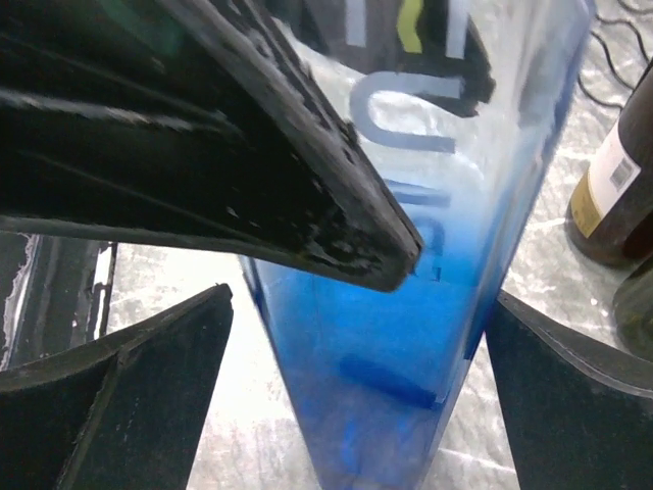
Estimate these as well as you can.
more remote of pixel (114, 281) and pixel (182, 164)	pixel (114, 281)
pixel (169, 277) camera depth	36.3 centimeters
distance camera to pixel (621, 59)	40.7 centimeters
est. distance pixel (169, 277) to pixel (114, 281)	4.4 centimeters
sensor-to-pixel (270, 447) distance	29.2 centimeters
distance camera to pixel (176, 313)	12.0 centimeters
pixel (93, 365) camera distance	8.5 centimeters
